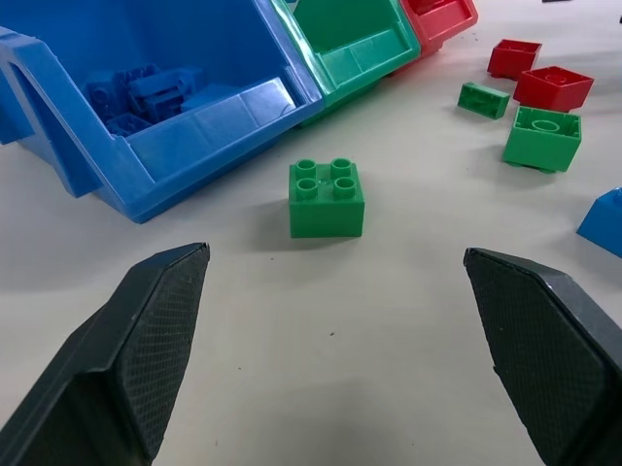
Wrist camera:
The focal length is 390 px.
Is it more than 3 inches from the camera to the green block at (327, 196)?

yes

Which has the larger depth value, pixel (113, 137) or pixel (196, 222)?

pixel (196, 222)

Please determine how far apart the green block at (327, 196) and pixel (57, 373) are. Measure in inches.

approx. 5 inches

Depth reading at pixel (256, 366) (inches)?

approx. 5 inches

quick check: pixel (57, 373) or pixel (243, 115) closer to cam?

pixel (57, 373)

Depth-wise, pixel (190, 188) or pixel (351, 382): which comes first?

pixel (351, 382)

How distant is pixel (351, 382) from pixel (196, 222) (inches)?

approx. 4 inches

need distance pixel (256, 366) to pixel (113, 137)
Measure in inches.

approx. 4 inches

